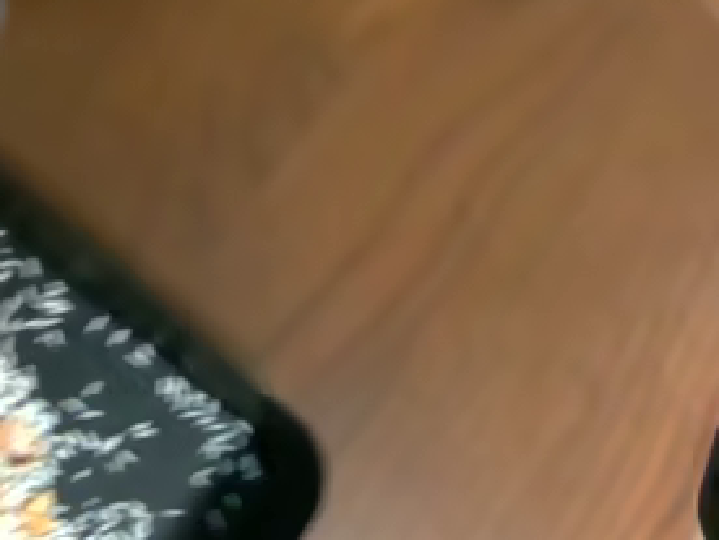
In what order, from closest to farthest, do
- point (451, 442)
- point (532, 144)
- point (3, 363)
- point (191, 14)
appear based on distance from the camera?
1. point (3, 363)
2. point (191, 14)
3. point (451, 442)
4. point (532, 144)

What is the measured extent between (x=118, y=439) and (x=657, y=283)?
274 millimetres

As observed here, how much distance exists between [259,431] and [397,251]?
99mm

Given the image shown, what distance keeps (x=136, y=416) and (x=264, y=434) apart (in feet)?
0.164

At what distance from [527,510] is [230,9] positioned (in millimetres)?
255

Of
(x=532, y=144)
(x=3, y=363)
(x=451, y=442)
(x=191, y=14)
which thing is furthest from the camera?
(x=532, y=144)

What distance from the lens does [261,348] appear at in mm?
344

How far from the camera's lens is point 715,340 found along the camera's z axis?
0.453 metres

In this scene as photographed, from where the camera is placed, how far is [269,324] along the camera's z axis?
347mm

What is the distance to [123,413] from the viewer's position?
0.313m

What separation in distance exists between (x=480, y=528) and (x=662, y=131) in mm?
220

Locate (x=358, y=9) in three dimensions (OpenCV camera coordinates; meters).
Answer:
(-0.001, -0.118, 0.375)

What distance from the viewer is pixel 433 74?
390 millimetres

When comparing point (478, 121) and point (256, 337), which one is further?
point (478, 121)

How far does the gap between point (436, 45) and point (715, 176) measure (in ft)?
0.574

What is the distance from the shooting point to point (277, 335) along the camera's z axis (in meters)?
0.347

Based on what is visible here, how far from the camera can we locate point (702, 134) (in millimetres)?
462

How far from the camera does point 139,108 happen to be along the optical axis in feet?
1.076

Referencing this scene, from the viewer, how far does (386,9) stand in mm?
382

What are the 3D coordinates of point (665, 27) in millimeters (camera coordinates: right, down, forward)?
(161, -129, 457)

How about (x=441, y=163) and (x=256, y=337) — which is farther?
(x=441, y=163)

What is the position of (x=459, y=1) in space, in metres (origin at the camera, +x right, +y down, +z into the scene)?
(0.047, -0.128, 0.400)
